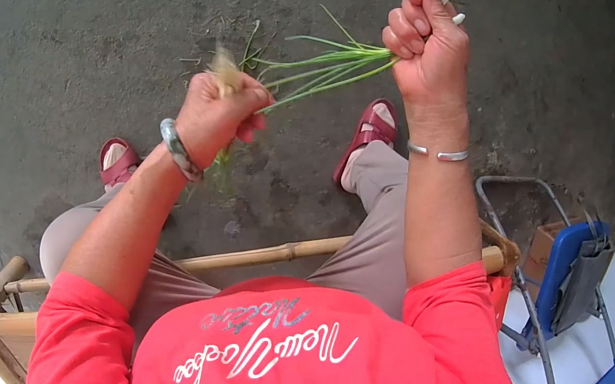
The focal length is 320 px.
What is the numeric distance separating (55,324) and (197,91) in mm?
256

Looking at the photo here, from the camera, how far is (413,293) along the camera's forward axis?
12.98 inches

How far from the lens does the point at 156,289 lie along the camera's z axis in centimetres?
35.3

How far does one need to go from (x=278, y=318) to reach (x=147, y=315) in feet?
0.641

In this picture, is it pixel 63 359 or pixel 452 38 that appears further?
pixel 452 38

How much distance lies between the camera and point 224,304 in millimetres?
258

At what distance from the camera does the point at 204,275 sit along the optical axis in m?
0.818

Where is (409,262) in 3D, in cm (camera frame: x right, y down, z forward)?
(11.6, 7.4, 33.6)

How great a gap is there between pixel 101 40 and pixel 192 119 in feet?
1.768

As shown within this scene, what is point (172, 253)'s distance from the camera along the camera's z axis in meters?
0.764

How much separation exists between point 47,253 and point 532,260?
60.22 inches

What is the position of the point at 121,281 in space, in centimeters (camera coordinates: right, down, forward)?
(-17.5, 8.1, 25.5)

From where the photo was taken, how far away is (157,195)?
270 mm

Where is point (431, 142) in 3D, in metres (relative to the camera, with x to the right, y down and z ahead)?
(0.117, -0.050, 0.283)

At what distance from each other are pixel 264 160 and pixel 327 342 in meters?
0.557

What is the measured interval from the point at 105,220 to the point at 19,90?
651 millimetres

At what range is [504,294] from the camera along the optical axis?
61.9cm

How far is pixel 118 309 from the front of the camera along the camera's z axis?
0.252m

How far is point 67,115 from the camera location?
0.580m

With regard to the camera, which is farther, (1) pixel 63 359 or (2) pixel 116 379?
(2) pixel 116 379
